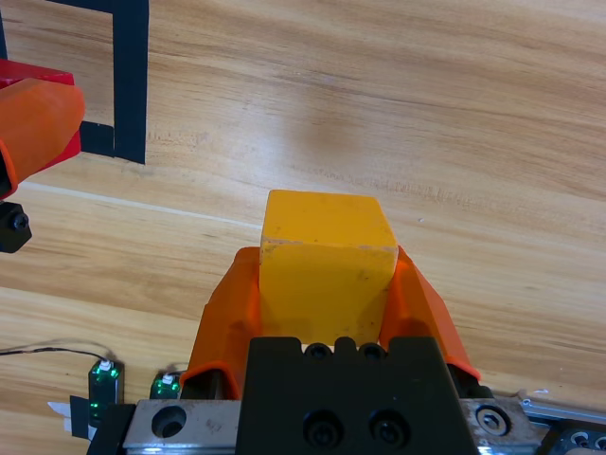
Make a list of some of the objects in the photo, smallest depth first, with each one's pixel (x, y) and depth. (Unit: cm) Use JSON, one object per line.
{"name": "black tape", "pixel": [126, 139], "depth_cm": 23.4}
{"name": "black tape", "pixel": [79, 406], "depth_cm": 33.8}

